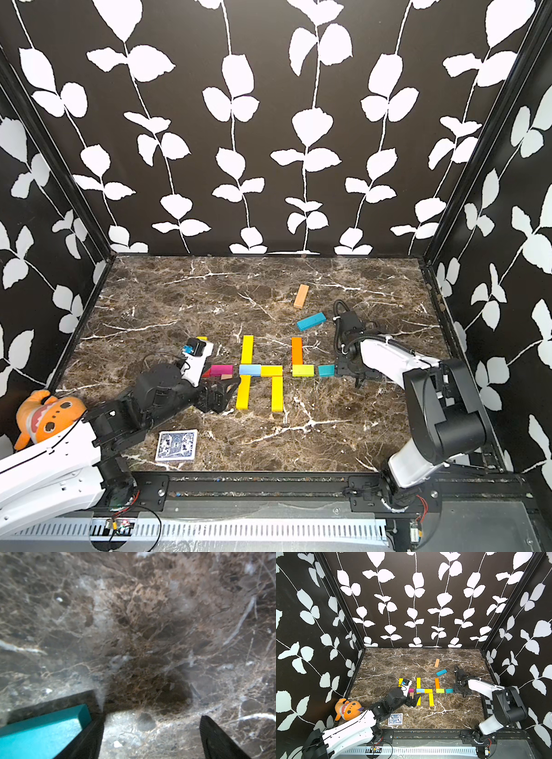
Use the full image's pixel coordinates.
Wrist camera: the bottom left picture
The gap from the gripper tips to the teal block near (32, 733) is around eight centimetres.
